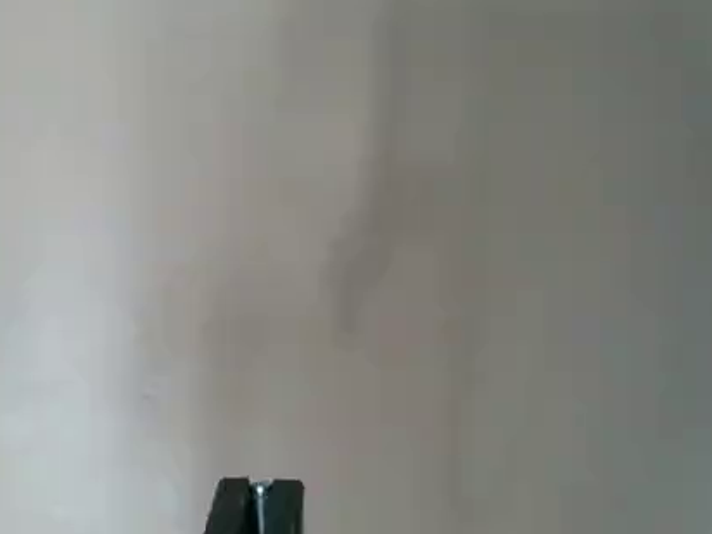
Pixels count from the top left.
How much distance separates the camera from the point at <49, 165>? 224 millimetres
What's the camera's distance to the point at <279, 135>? 231 millimetres
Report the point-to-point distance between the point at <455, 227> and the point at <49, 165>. 143 millimetres
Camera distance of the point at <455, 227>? 241 millimetres
